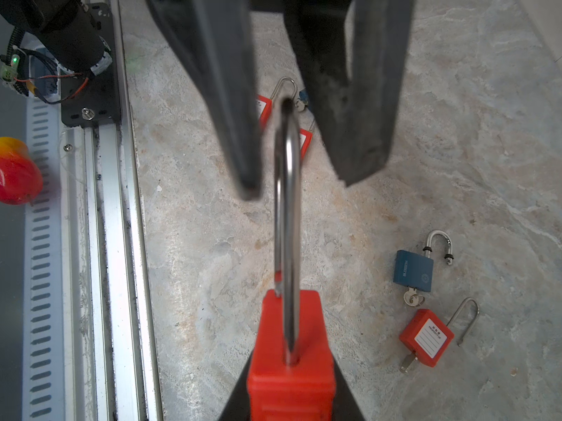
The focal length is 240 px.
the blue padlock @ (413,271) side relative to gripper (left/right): right
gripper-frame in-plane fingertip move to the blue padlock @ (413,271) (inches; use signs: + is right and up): 6.4, -3.5
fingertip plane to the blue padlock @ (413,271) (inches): 6.9
